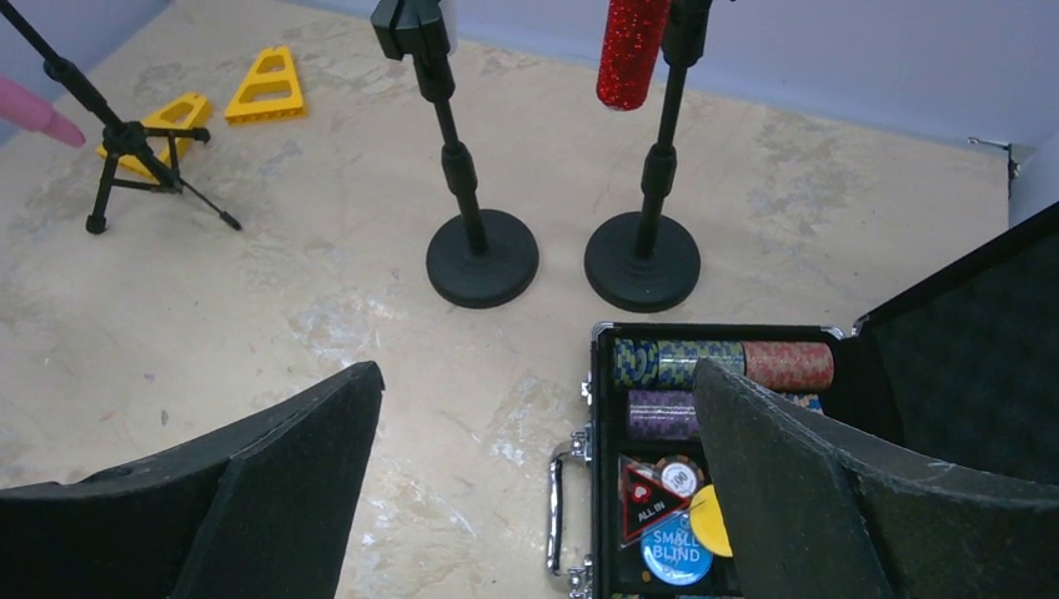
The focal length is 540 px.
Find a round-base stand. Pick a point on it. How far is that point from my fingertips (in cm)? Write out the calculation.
Where the fingertips would meet: pixel (532, 403), depth ≈ 14.8 cm
Round-base stand: pixel (641, 283), depth ≈ 49.9 cm
Ahead = object depth - fingertip depth = 49.9 - 14.8 = 35.1 cm
Right of the fingertips ≈ 9.5 cm
Down from the fingertips ≈ -4.7 cm
Distance = sqrt(ahead^2 + right^2 + down^2) = sqrt(35.1^2 + 9.5^2 + (-4.7)^2) = 36.7 cm
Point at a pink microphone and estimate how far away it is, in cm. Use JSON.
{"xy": [28, 109], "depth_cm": 45.8}
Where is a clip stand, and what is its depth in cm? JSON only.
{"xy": [483, 256], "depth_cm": 52.1}
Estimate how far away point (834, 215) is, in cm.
54.5
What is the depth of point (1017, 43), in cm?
50.4
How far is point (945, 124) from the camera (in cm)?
58.8
